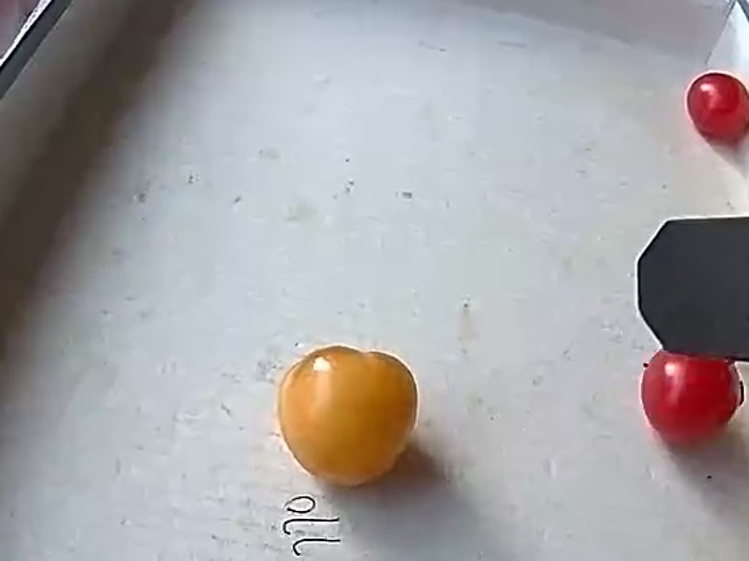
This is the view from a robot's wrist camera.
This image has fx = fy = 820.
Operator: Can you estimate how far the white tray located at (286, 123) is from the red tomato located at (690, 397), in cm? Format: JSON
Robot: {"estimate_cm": 12.6}
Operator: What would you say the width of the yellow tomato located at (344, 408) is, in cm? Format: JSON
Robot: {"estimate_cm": 2.4}
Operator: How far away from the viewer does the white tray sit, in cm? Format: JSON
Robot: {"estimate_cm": 21.2}
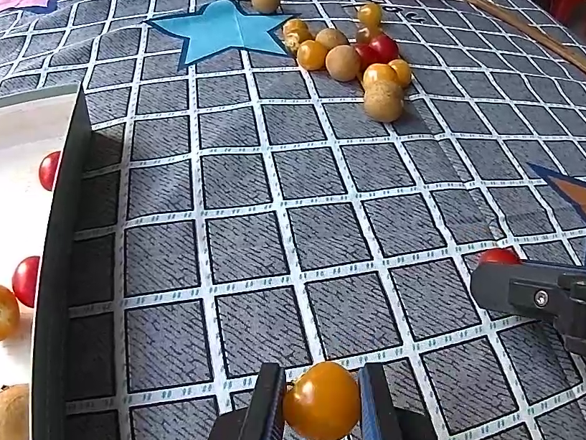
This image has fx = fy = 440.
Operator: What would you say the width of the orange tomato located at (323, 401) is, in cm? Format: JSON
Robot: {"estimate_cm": 2.1}
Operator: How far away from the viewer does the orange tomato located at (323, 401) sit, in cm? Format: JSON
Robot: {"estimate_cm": 10.7}
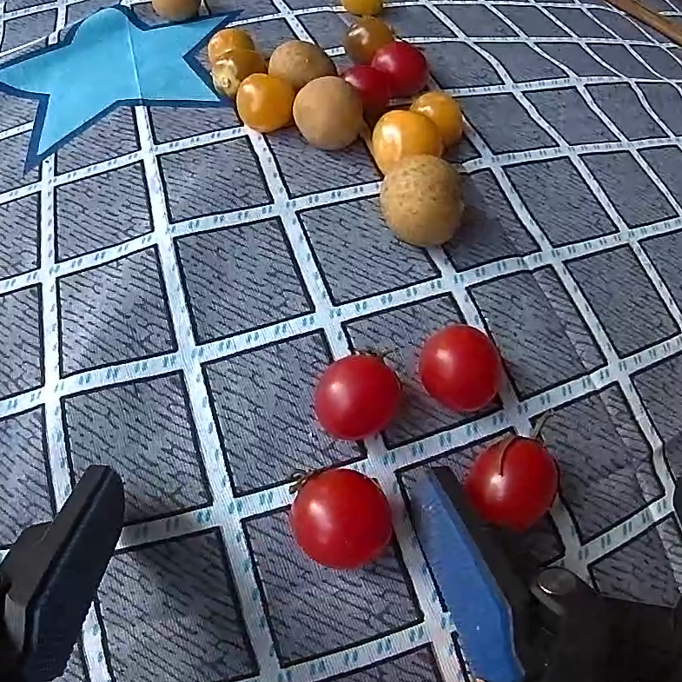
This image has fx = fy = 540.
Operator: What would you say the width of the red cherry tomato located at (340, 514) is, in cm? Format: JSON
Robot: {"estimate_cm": 2.1}
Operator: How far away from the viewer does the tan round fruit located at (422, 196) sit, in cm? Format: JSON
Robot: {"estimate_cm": 14.0}
